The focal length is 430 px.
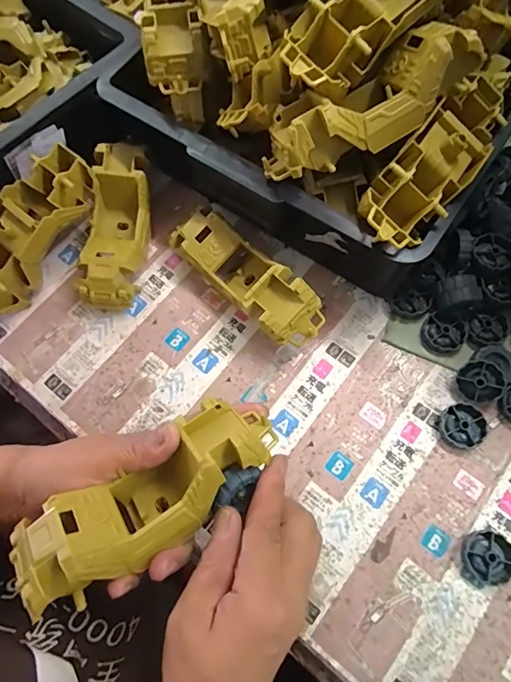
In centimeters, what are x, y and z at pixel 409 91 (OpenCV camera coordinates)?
(11.3, -18.4, 31.8)

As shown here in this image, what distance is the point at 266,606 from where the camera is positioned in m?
0.229

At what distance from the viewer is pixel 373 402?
0.396 m

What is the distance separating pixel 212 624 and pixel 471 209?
41.3 centimetres

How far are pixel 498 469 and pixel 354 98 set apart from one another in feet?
1.104

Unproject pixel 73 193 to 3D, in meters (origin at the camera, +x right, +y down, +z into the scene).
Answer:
(-0.170, -0.138, 0.405)

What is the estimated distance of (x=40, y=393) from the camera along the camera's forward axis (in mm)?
411

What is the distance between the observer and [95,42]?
1.562 feet

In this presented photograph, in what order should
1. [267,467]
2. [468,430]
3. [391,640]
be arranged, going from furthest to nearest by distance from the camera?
1. [468,430]
2. [391,640]
3. [267,467]

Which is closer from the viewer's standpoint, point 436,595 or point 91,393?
point 436,595

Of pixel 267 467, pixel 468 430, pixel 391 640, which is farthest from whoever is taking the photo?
pixel 468 430

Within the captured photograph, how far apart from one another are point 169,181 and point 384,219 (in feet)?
0.878

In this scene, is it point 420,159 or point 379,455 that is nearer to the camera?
point 420,159

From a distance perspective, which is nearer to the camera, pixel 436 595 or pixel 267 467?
pixel 267 467

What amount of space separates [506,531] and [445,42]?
0.377m

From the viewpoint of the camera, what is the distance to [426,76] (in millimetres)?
313

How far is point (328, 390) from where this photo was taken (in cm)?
40.1

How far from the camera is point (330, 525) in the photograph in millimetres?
361

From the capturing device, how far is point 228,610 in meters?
0.234

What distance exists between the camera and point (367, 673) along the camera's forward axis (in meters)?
0.325

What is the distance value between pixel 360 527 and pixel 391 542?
27 millimetres

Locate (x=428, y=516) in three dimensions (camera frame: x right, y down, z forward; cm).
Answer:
(14.4, 14.6, 36.1)

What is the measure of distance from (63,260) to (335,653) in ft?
1.438
